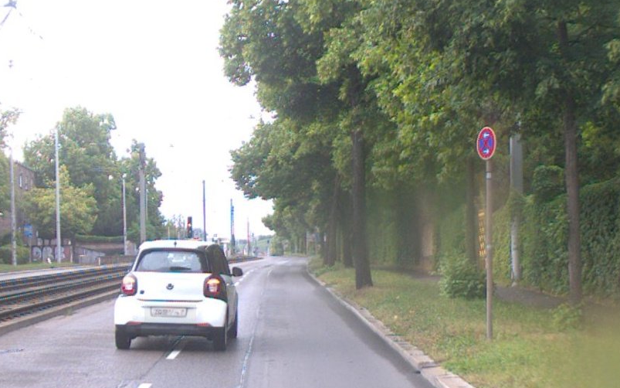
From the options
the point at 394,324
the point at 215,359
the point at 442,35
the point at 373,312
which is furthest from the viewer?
the point at 373,312

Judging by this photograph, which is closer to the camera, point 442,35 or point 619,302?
point 442,35

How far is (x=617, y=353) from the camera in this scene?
13.9m

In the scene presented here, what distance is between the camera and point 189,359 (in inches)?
661

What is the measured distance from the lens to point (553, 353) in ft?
47.6

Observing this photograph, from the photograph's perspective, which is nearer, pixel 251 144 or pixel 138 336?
pixel 138 336

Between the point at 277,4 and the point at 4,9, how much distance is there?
7122 mm

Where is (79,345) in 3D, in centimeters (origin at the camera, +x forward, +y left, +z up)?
(1874, 347, -219)

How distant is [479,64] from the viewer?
58.3ft

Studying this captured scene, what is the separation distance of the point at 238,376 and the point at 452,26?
642 centimetres

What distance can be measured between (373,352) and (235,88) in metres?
19.1

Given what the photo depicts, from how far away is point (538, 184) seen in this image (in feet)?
115

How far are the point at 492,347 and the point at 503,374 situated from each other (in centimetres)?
151

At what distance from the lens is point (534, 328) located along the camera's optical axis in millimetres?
18913

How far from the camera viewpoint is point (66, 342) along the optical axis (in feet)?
63.8

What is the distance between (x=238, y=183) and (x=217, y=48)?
1292 inches

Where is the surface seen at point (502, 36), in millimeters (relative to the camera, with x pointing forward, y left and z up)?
(17227, -2641, 2059)

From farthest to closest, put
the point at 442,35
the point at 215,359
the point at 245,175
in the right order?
the point at 245,175
the point at 442,35
the point at 215,359

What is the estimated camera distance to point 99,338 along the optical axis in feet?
65.8

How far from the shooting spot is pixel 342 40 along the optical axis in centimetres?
3143

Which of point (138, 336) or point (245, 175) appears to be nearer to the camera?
point (138, 336)

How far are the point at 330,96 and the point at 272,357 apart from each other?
18.9 m

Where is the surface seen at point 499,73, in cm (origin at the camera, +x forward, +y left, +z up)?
(1728, -261, 159)
